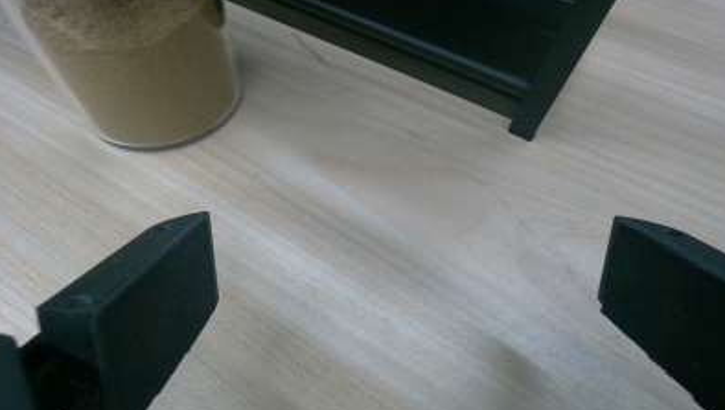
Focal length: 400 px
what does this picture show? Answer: A gripper's two dark jaws are open above a pale wood-grain surface, with a clear container of brown powder and part of a black frame-like object at the top.
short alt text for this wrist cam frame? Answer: Open gripper over a wood-grain surface
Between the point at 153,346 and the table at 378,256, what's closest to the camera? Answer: point at 153,346
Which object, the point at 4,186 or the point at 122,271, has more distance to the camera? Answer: point at 4,186
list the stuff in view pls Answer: Two dark gripper jaws, a clear container of brown powder, part of a black frame-like object, and a light wood-grain surface.
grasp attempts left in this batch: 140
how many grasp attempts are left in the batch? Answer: 140 grasp attempts
